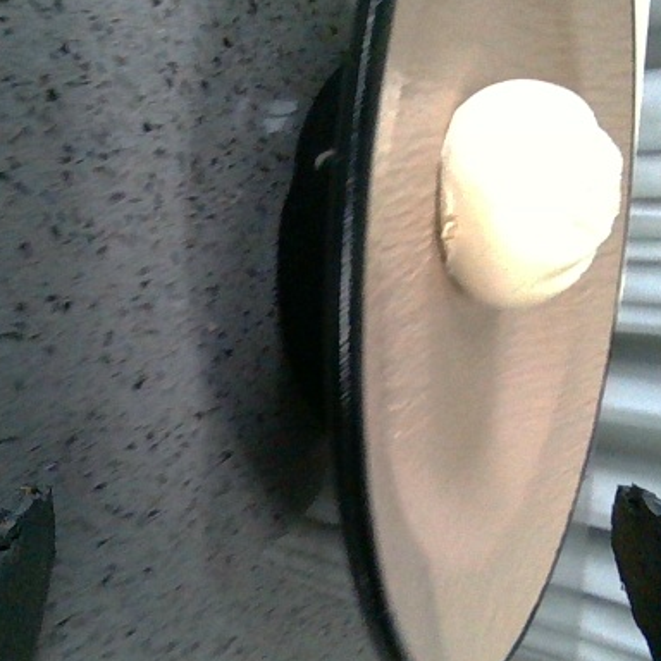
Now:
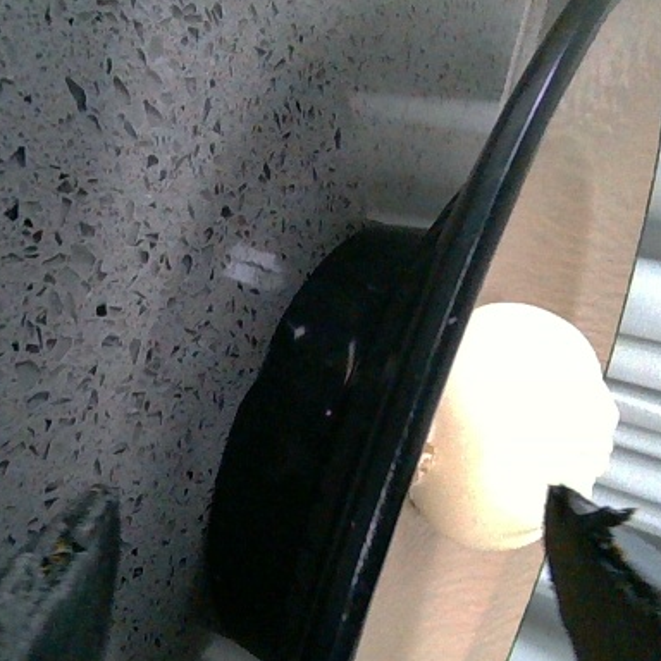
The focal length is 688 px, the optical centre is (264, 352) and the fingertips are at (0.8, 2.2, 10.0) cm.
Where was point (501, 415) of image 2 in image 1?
[503, 174]
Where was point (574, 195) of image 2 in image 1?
out of view
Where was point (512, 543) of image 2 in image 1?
[552, 286]
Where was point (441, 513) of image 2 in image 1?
[476, 277]
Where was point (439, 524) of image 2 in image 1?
[481, 290]
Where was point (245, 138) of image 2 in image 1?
out of view
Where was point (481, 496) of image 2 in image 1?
[503, 248]
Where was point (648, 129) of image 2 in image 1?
out of view
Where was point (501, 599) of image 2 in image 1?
[581, 351]
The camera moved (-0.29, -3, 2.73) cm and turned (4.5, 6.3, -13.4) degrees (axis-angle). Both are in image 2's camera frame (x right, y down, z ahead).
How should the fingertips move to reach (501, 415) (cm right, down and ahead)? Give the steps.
Match in image 1: (503, 174)
Lens distortion: small
Without the rotation = (503, 174) rotated by (-4.5, -6.3, 13.4) degrees = (446, 284)
Parallax in y = 284 - 415 = -131 px
Pixels from centre = 284 - 352 = -68 px
Depth = (focal length * move down - pixels from centre * move ahead) / parallax = (688 * (-3) - (-68) * 2.73) / (-131) = (-2064 - (-185.64)) / (-131) = -1878.36 / (-131) = 14.3 cm
Right of the camera = (x - centre x) * depth / focal length = (501 - 264) * 14.3 / 688 = 4.9 cm
Down from the camera = (y - centre y) * depth / focal length = (415 - 352) * 14.3 / 688 = 1.3 cm
From the fingertips = (right, down, depth) - fingertips = (4.9, 1.3, 14.3) - (0.8, 2.2, 10.0) = (4.1, -0.9, 4.3) cm
Between the fingers? no
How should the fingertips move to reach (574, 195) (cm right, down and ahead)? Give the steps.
Match in image 1: out of view, so can't triangulate
Estimated depth ≈ 17.9 cm
Right of the camera = (x - centre x) * depth / focal length = (574 - 264) * 17.9 / 688 = 8.1 cm
Down from the camera = (y - centre y) * depth / focal length = (195 - 352) * 17.9 / 688 = -4.1 cm
From the fingertips = (right, down, depth) - fingertips = (8.1, -4.1, 17.9) - (0.8, 2.2, 10.0) = (7.3, -6.3, 7.9) cm
Between the fingers? no
